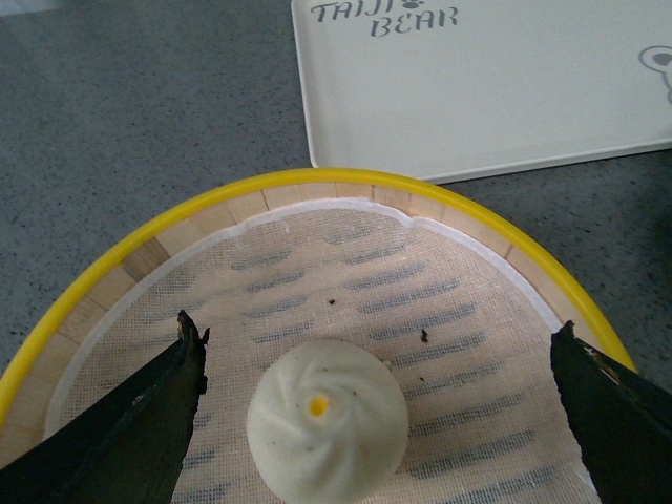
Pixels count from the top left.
1. I'd like to know which is nearer the camera: pixel column 404, row 120 or pixel column 397, row 225.
Closer: pixel column 397, row 225
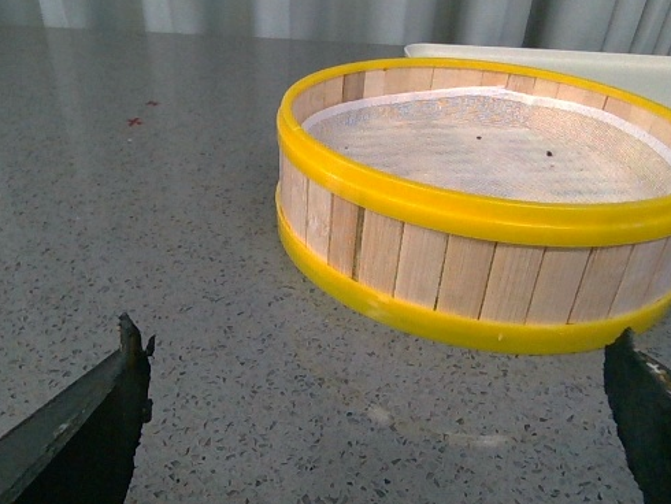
2. I'd like to know which is nearer the camera: pixel column 577, row 384 or pixel column 519, row 96.
Closer: pixel column 577, row 384
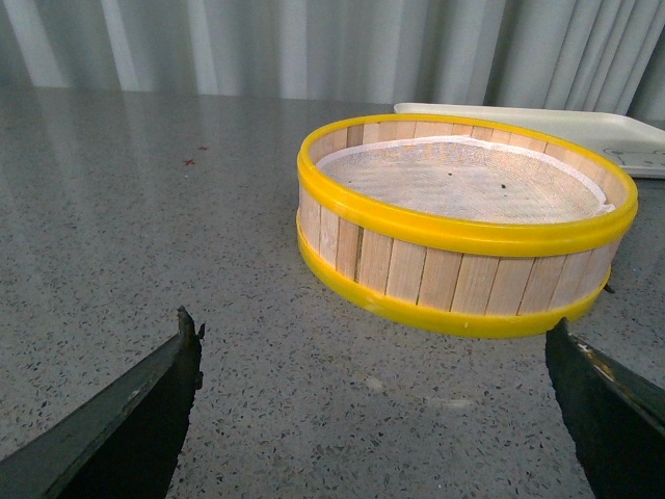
3. I'd like to know which is nearer the camera: pixel column 266, row 190 or pixel column 498, row 278.
Closer: pixel column 498, row 278
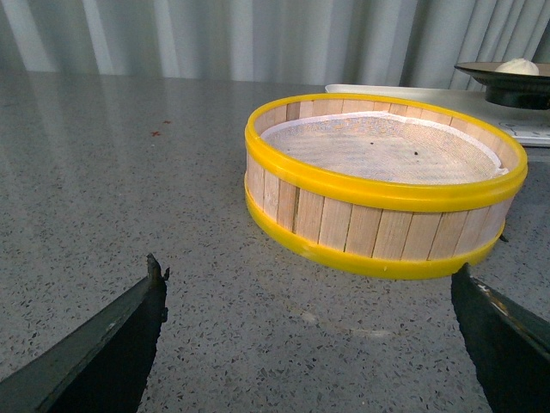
4. I'd like to know which is nearer the camera: pixel column 137, row 39 or pixel column 411, row 348.
Closer: pixel column 411, row 348
